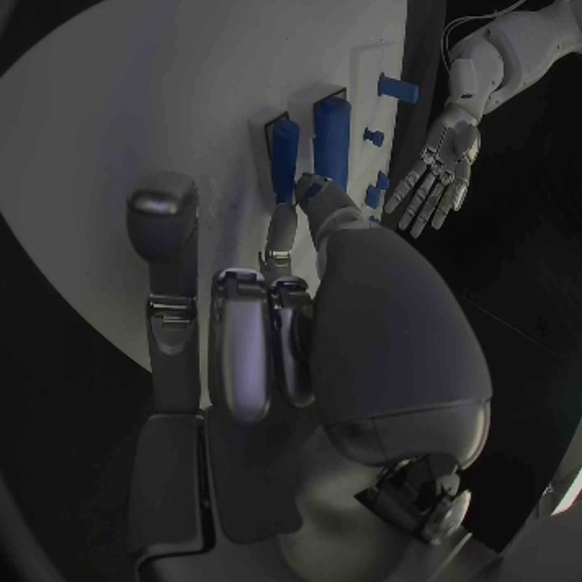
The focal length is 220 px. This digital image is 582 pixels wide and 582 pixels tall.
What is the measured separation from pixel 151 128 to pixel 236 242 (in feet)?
0.258

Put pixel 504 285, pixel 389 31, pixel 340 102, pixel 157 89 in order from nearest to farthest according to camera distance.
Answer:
pixel 157 89 < pixel 340 102 < pixel 389 31 < pixel 504 285

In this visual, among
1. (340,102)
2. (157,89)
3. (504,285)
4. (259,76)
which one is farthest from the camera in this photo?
(504,285)

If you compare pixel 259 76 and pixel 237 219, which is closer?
pixel 259 76

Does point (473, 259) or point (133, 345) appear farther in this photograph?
point (473, 259)

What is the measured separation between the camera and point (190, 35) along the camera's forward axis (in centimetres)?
6.3

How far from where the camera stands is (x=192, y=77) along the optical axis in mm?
74

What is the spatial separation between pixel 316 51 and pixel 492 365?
1063mm

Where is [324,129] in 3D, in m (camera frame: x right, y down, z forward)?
(0.020, -0.080, 0.120)

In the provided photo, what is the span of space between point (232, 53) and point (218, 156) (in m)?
0.044

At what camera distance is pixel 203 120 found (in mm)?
89

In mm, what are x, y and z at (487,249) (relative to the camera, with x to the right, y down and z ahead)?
(716, -98, 593)

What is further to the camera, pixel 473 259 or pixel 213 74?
pixel 473 259

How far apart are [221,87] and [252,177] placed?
4.9 centimetres

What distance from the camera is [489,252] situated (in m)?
0.594

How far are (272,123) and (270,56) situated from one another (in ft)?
0.111

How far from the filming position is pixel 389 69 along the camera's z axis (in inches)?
7.37

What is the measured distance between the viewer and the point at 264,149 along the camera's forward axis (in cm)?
12.5

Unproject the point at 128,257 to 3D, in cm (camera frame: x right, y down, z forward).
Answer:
(-7.8, -1.0, 8.9)

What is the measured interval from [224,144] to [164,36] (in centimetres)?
5.4

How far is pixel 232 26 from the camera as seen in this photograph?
0.072 metres

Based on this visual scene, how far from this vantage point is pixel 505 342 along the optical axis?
642 millimetres

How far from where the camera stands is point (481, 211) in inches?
21.87
